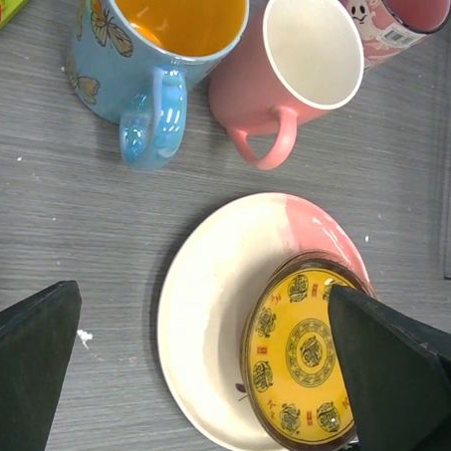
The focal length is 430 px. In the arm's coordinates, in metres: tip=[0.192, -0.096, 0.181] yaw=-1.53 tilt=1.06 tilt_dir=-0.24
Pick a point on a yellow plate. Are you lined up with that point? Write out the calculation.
Yellow plate: at (296, 392)
Where the gripper would land if lowered straight down: (97, 292)
Error right in the image: about 0.152 m
Error up in the image: about -0.079 m
Image right, in the arm's axes = (cos(yaw), sin(yaw)) = (cos(-1.53), sin(-1.53)) = (0.041, -0.999)
Image up, in the arm's axes = (-sin(yaw), cos(yaw)) = (0.999, 0.041)
Move = error right * image right + error up * image up = 0.152 * (0.041, -0.999) + (-0.079) * (0.999, 0.041) = (-0.073, -0.155) m
New position = tip + move = (0.192, -0.096) + (-0.073, -0.155) = (0.119, -0.251) m
Length of the move = sqrt((-0.073)^2 + (-0.155)^2) = 0.171 m
Lined up (within 0.02 m)? 0.171 >= 0.02, so no
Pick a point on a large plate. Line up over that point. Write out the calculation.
Large plate: at (270, 226)
Where the gripper would land if lowered straight down: (97, 292)
Error right in the image: about 0.138 m
Error up in the image: about 0.053 m
Image right, in the arm's axes = (cos(yaw), sin(yaw)) = (cos(-1.53), sin(-1.53)) = (0.041, -0.999)
Image up, in the arm's axes = (-sin(yaw), cos(yaw)) = (0.999, 0.041)
Move = error right * image right + error up * image up = 0.138 * (0.041, -0.999) + 0.053 * (0.999, 0.041) = (0.059, -0.136) m
New position = tip + move = (0.192, -0.096) + (0.059, -0.136) = (0.251, -0.232) m
Length of the move = sqrt(0.059^2 + (-0.136)^2) = 0.148 m
Lined up before the move (within 0.02 m)? 0.148 >= 0.02, so no
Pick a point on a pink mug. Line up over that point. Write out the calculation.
Pink mug: at (290, 67)
Where the gripper would land if lowered straight down: (97, 292)
Error right in the image: about 0.126 m
Error up in the image: about 0.167 m
Image right, in the arm's axes = (cos(yaw), sin(yaw)) = (cos(-1.53), sin(-1.53)) = (0.041, -0.999)
Image up, in the arm's axes = (-sin(yaw), cos(yaw)) = (0.999, 0.041)
Move = error right * image right + error up * image up = 0.126 * (0.041, -0.999) + 0.167 * (0.999, 0.041) = (0.172, -0.119) m
New position = tip + move = (0.192, -0.096) + (0.172, -0.119) = (0.364, -0.215) m
Length of the move = sqrt(0.172^2 + (-0.119)^2) = 0.209 m
Lined up before the move (within 0.02 m)? 0.209 >= 0.02, so no
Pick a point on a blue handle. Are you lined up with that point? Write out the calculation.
Blue handle: at (152, 121)
Where the gripper would land if lowered straight down: (97, 292)
Error right in the image: about 0.007 m
Error up in the image: about 0.090 m
Image right, in the arm's axes = (cos(yaw), sin(yaw)) = (cos(-1.53), sin(-1.53)) = (0.041, -0.999)
Image up, in the arm's axes = (-sin(yaw), cos(yaw)) = (0.999, 0.041)
Move = error right * image right + error up * image up = 0.007 * (0.041, -0.999) + 0.090 * (0.999, 0.041) = (0.090, -0.003) m
New position = tip + move = (0.192, -0.096) + (0.090, -0.003) = (0.282, -0.099) m
Length of the move = sqrt(0.090^2 + (-0.003)^2) = 0.090 m
Lined up (within 0.02 m)? 0.090 >= 0.02, so no
